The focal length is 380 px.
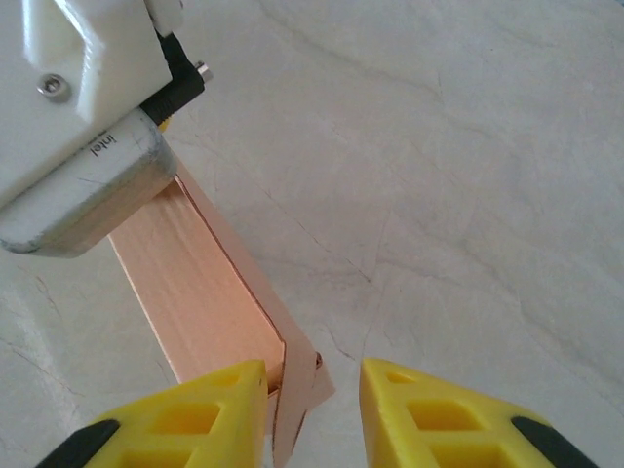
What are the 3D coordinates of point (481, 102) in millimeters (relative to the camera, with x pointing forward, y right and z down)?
(344, 157, -120)

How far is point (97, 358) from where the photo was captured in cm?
23.8

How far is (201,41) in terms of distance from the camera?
33.1 cm

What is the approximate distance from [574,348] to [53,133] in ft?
1.091

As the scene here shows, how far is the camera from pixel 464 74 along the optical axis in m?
0.353

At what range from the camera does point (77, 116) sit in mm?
75

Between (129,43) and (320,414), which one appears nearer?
(129,43)

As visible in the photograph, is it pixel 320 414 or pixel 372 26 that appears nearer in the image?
pixel 320 414

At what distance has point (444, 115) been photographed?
33.4cm

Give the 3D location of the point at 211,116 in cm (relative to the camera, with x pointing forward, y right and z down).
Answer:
(30.6, -7.7, -9.5)

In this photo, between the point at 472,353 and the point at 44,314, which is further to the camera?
the point at 472,353

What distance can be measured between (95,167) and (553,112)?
0.395 meters

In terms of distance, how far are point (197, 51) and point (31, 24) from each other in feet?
0.918

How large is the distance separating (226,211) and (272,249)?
4.4cm

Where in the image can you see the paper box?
[205,292]

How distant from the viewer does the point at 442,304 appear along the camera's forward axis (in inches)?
10.85

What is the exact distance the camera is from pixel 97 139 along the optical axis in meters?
0.079

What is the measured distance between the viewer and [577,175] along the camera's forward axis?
328mm
